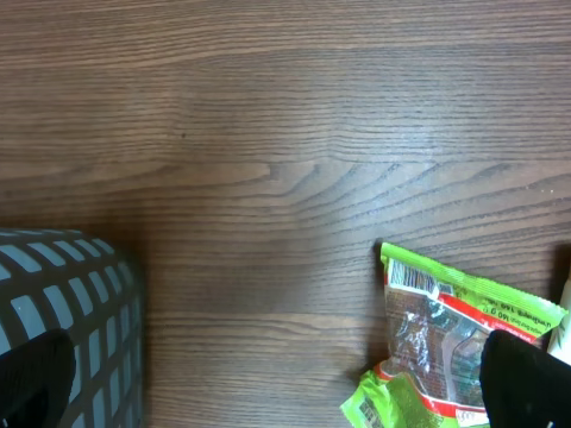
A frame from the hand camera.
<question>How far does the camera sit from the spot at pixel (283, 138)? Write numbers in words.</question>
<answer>Thirty-one centimetres.</answer>
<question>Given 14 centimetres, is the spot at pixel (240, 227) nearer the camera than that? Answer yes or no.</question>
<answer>No.</answer>
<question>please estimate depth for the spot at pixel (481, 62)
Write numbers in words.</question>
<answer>Thirty centimetres.</answer>
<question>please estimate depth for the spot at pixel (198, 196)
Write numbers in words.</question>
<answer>Thirty-two centimetres.</answer>
